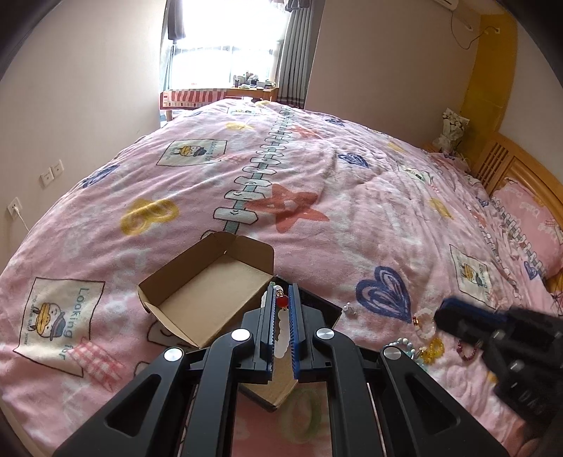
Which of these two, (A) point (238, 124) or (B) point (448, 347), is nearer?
(B) point (448, 347)

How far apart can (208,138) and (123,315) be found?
610 mm

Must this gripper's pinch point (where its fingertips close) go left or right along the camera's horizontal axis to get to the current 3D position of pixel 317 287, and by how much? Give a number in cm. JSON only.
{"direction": "right", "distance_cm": 5.8}

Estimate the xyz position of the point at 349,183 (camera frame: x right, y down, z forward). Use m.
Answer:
(0.202, -0.170, 0.590)

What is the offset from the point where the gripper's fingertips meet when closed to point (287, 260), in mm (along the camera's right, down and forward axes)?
(13, -5, 219)

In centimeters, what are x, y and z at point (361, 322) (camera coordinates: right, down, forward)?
(12.5, 12.4, 30.0)

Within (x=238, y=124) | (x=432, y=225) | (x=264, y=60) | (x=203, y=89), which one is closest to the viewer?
(x=432, y=225)

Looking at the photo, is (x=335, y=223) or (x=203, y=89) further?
(x=203, y=89)

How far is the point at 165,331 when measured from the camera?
0.745 ft

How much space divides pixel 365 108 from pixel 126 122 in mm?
2004

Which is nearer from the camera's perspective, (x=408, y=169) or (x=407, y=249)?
(x=407, y=249)

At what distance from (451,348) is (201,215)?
551mm

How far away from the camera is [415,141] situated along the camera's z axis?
1585 millimetres

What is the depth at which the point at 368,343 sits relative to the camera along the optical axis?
276 millimetres

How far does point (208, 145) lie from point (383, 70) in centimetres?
173.5

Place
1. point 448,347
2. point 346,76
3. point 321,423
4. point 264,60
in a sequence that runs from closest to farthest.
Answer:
point 321,423 → point 448,347 → point 346,76 → point 264,60

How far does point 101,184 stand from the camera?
394mm

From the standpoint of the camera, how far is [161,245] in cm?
32.2

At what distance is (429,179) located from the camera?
0.796 metres

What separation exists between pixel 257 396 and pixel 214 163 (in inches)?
20.77

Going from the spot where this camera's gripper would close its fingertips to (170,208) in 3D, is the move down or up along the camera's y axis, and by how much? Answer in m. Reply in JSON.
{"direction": "up", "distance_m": 0.100}

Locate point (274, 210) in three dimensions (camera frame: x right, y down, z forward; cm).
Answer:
(-1.1, -6.4, 43.3)

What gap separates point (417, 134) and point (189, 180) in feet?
6.630

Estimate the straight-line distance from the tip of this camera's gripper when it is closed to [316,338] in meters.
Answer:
0.054

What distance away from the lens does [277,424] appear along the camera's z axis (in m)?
0.184

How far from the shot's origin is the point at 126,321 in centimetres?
22.0

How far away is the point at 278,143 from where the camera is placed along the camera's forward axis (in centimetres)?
68.6
